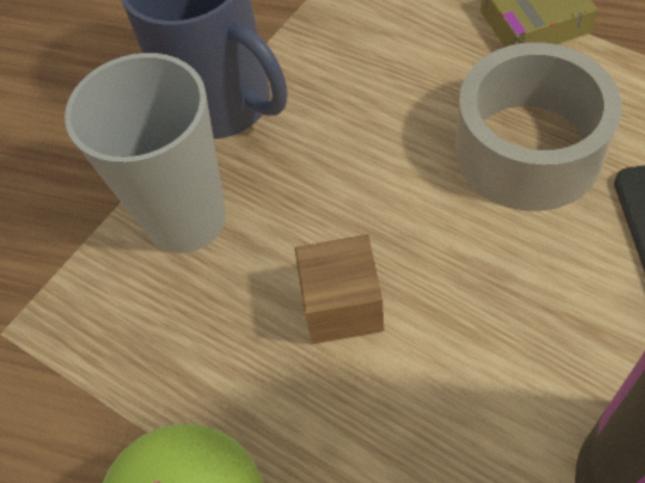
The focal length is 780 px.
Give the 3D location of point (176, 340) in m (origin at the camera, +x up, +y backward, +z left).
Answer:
(-0.059, -0.460, 0.086)

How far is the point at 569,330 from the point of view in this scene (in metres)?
0.440

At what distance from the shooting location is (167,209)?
1.451 ft

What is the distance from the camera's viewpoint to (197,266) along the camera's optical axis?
48.6 centimetres

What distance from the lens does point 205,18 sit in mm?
454

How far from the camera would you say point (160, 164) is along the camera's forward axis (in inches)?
15.90

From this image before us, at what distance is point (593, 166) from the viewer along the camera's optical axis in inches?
18.20

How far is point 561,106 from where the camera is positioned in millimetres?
517

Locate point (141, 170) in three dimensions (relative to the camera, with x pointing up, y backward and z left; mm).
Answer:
(36, -403, 92)

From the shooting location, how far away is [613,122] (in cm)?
45.6

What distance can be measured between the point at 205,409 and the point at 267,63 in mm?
204
